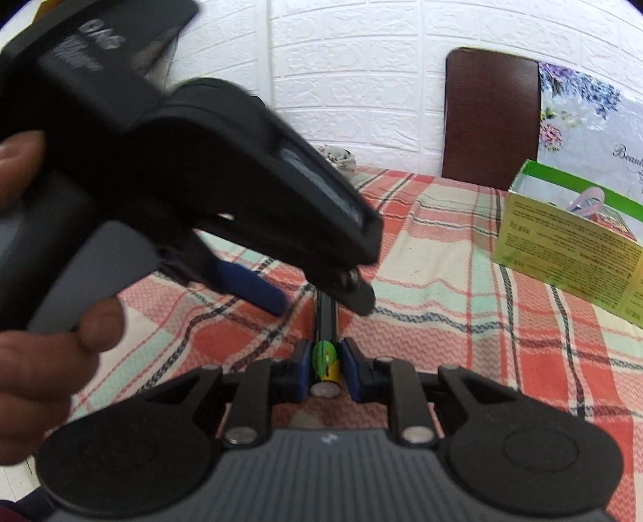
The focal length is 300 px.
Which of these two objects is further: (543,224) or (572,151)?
(572,151)

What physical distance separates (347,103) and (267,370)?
55.8 cm

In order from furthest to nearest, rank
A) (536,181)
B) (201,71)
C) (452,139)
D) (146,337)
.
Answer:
1. (201,71)
2. (452,139)
3. (536,181)
4. (146,337)

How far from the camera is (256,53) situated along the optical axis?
20.07 inches

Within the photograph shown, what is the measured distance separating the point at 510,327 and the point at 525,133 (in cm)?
39.7

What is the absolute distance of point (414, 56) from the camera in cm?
40.4

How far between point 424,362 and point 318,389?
0.209 ft

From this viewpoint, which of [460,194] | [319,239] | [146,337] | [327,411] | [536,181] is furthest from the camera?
[460,194]

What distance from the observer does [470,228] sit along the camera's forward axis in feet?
0.933

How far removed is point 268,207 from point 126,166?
0.040m

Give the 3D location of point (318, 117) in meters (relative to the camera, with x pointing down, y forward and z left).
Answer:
(-0.325, 0.547, 0.024)

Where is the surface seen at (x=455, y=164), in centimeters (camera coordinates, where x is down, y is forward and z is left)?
(-19.7, 46.5, -21.9)

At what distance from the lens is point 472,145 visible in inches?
17.04

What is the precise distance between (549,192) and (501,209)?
0.273 ft

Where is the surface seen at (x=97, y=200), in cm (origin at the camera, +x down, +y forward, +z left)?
(-2.2, 6.3, 6.5)

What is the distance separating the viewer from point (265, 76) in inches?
20.88

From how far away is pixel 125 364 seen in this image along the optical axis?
0.496 ft

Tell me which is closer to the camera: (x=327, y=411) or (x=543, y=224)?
(x=327, y=411)

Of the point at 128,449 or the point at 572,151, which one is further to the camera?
the point at 572,151

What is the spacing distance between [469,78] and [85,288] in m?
0.546

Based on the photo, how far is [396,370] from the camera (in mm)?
88

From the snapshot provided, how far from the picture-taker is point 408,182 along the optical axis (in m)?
0.435

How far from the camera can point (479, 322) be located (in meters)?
0.171
